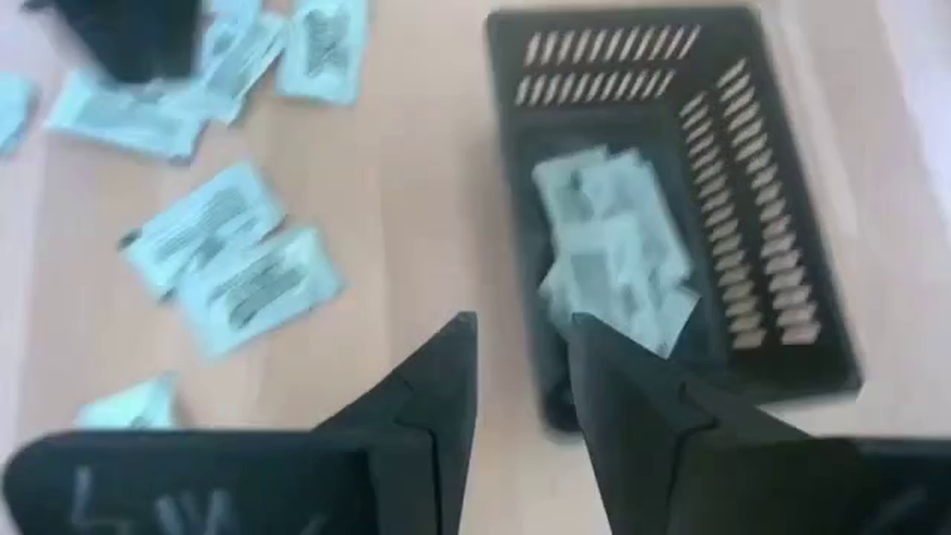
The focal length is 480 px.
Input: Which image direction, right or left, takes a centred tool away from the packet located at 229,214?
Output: right
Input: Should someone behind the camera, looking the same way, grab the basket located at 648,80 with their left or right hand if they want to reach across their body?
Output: left
